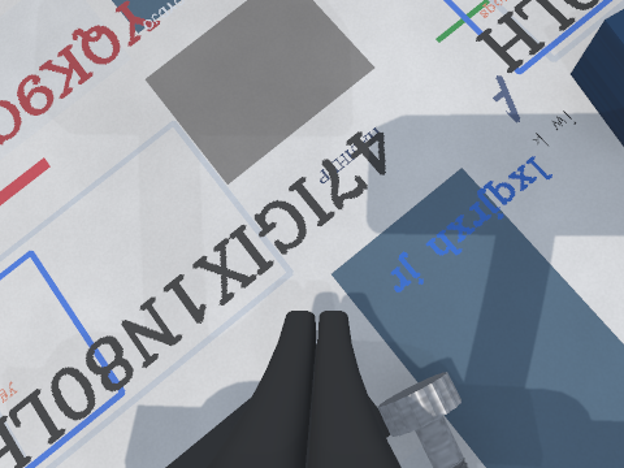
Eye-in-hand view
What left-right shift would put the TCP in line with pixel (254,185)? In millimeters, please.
Maybe 21 millimeters left.

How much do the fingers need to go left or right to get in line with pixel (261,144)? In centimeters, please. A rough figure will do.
I'd say 2 centimeters left.

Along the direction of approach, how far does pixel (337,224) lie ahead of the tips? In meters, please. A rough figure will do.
About 0.03 meters along the axis.

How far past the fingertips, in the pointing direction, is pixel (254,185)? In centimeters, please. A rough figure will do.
Pixel (254,185) is 4 centimeters ahead.

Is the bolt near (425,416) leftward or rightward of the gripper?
From what I can see, right.

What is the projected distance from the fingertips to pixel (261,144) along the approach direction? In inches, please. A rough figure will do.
About 2 inches along the axis.

